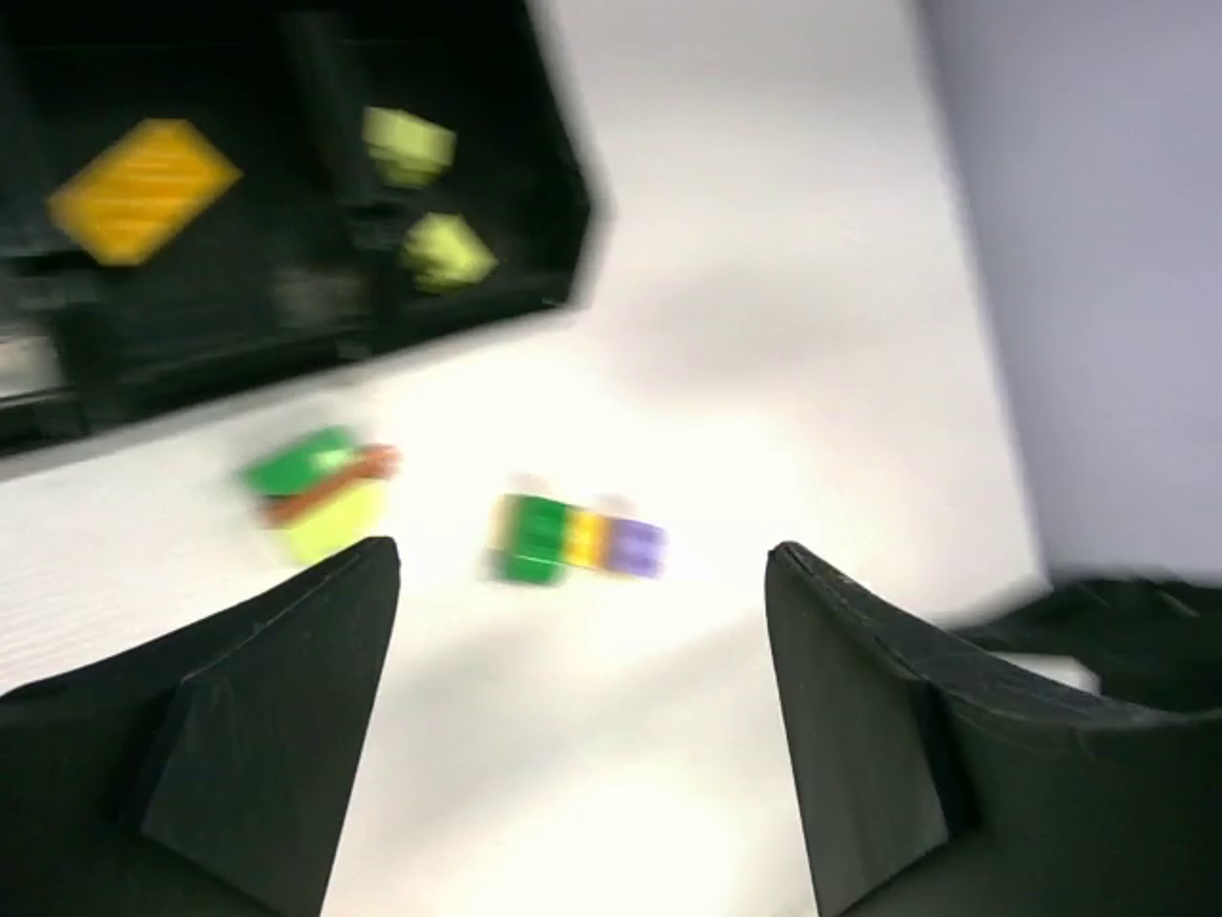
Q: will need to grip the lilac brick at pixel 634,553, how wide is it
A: 0.031 m.
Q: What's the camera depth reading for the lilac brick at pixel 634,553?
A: 0.439 m.
